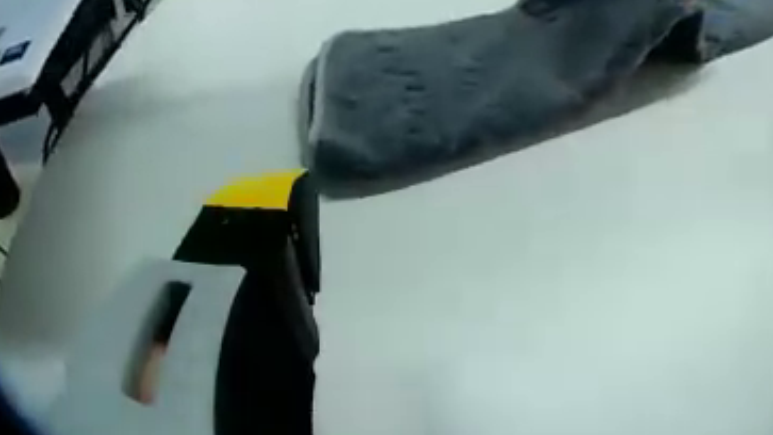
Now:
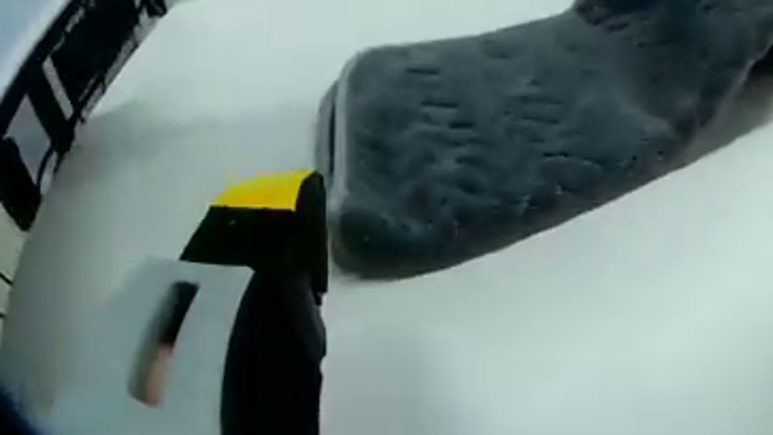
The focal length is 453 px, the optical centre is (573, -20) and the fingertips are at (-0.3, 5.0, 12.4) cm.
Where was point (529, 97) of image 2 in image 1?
[472, 68]
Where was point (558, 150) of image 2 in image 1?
[489, 107]
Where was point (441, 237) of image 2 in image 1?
[393, 166]
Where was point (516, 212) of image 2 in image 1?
[451, 148]
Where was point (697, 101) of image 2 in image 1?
[602, 76]
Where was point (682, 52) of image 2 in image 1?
[595, 38]
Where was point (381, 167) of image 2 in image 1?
[349, 117]
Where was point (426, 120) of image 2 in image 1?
[387, 84]
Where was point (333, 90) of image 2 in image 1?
[313, 64]
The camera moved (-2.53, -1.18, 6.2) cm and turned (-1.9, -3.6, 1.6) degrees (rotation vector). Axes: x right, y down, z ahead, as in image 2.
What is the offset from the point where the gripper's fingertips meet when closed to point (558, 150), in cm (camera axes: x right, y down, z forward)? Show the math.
Match in image 1: (489, 107)
Lens distortion: small
With the camera's turn undone = (489, 107) rotated by (1.9, 3.6, -1.6) degrees = (522, 92)
Shift in y = 92 − 150 = -58 px
Pixels from centre = 92 − (-20) = 112 px
Depth = (focal length × move down − pixels from centre × move ahead) ÷ shift = (453 × (-1.18) − 112 × 6.2) ÷ (-58) = (-534.54 − 694.4) ÷ (-58) = -1228.94 ÷ (-58) = 21.2 cm
Right of the camera ≈ -0.7 cm
Down from the camera ≈ 8.3 cm
From the fingertips = (right, down, depth) − fingertips = (-0.7, 8.3, 21.2) − (-0.3, 5.0, 12.4) = (-0.4, 3.3, 8.8) cm
Between the fingers? no
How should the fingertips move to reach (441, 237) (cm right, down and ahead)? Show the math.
Match in image 1: (393, 166)
Lens distortion: too large to triangulate
Depth ≈ 15.5 cm
Right of the camera ≈ -5.3 cm
Down from the camera ≈ 10.3 cm
From the fingertips = (right, down, depth) − fingertips = (-5.3, 10.3, 15.5) − (-0.3, 5.0, 12.4) = (-5.0, 5.3, 3.1) cm
Between the fingers? no
